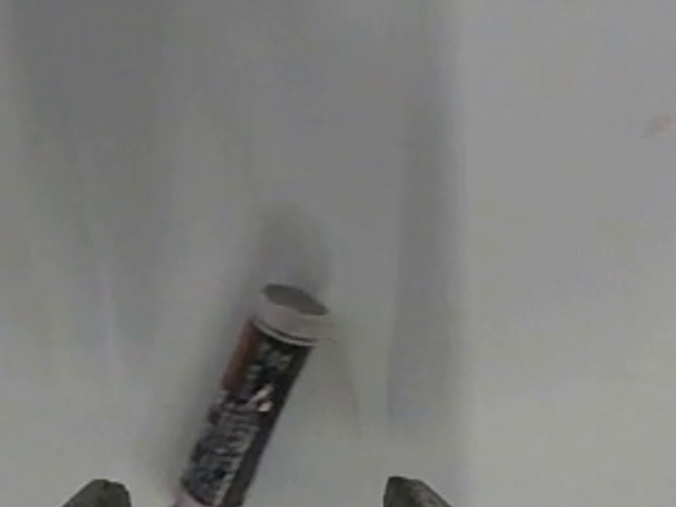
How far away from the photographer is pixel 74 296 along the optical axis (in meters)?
0.159

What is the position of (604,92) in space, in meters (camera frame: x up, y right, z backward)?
(0.020, 0.033, -0.143)

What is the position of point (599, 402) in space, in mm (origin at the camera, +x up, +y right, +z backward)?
(-21, 36, -152)

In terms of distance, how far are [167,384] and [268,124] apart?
41 mm

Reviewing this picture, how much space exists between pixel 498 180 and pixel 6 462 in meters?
0.087

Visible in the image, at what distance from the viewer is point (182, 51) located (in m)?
0.149

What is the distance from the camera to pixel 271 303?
0.150 metres

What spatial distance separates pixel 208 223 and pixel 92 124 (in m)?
0.021

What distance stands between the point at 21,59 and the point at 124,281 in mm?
34

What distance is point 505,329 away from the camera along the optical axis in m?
0.152

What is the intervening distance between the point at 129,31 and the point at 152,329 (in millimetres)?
42

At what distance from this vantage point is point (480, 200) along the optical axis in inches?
5.83

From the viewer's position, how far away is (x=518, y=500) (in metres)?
0.157

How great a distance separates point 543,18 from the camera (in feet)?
0.466

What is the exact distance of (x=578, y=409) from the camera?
153 mm

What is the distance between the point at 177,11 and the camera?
5.82 inches

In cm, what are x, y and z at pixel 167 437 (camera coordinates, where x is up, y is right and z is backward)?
(-2.8, -2.6, -16.3)

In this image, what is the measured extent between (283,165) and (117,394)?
0.143 feet
